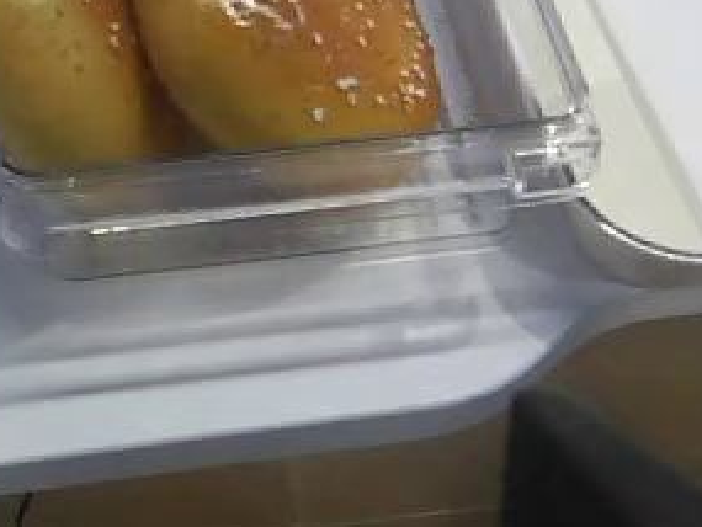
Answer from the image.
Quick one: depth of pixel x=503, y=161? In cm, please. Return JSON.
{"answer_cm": 28}
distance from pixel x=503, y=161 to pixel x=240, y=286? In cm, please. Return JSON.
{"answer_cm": 7}
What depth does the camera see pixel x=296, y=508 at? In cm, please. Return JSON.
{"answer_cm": 117}
